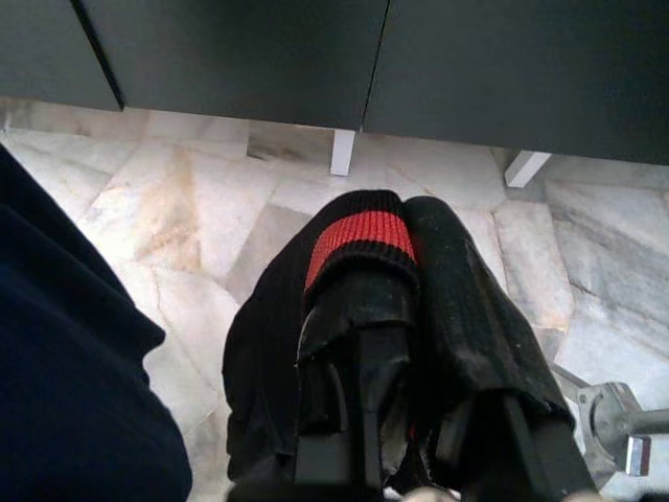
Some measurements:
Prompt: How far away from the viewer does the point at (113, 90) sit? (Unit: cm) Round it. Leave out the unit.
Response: 63

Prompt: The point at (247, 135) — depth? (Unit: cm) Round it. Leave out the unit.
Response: 92

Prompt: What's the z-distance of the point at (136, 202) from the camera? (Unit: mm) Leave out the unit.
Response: 826

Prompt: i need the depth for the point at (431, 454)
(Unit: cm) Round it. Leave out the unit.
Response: 7

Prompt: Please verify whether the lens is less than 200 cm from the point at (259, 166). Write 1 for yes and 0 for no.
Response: 1

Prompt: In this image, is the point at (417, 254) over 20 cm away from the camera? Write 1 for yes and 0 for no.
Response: 0

